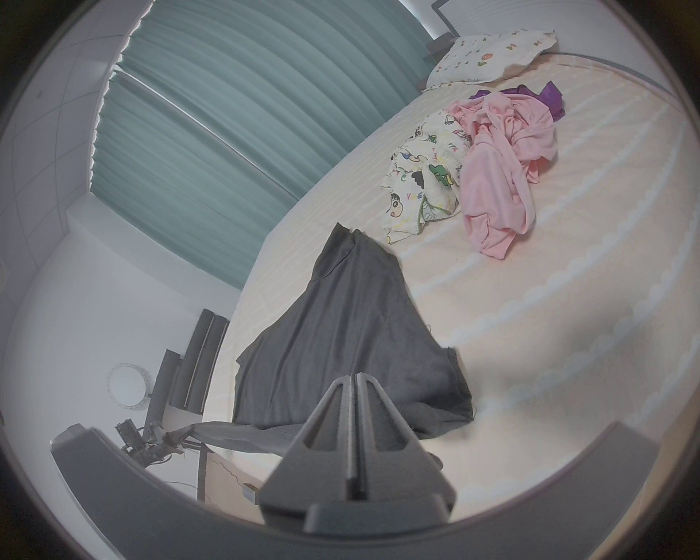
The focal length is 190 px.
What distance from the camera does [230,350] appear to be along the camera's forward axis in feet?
2.247

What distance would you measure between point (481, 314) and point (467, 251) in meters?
0.089

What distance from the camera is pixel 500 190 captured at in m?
0.156

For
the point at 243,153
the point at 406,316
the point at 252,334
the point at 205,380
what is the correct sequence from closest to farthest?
the point at 406,316
the point at 252,334
the point at 243,153
the point at 205,380

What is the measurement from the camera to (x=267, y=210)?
1704 millimetres

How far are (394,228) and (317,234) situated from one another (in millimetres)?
347

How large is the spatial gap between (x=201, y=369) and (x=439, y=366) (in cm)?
242.1

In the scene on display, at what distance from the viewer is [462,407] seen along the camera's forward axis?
13.2cm

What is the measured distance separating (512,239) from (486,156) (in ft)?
0.338

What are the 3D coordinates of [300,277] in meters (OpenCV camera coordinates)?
(-0.139, -0.005, 0.523)

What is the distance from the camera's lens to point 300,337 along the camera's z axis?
36.8 cm

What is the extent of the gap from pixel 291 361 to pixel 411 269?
11.07 inches

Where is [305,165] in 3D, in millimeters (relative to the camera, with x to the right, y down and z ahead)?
(-365, -952, 1408)

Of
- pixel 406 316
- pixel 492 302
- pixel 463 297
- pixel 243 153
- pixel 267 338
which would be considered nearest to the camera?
pixel 492 302

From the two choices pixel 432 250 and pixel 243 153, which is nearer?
pixel 432 250

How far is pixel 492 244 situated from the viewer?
180 mm

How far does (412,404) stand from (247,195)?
6.493 ft

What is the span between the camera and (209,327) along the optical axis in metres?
1.920

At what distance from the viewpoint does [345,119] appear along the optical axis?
1.162 m

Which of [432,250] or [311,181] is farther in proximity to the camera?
[311,181]

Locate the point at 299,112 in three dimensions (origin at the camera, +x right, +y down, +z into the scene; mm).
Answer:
(-373, -1252, 1094)

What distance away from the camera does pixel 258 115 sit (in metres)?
1.061

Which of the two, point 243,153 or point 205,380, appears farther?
point 205,380
